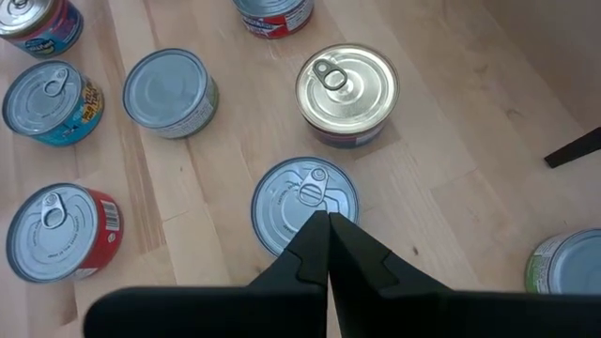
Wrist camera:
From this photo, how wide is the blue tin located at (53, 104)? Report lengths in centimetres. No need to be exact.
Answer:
Probably around 9 centimetres.
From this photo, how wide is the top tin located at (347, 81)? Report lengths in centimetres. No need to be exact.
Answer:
Probably around 8 centimetres.
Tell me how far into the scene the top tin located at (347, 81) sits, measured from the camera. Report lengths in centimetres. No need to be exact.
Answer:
Approximately 26 centimetres.
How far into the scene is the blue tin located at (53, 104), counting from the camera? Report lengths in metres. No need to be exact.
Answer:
Roughly 0.30 metres from the viewpoint.
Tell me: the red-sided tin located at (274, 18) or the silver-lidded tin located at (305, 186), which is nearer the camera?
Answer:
I'd say the silver-lidded tin.
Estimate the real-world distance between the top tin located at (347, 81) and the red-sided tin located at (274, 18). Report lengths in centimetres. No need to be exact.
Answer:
Close to 11 centimetres.
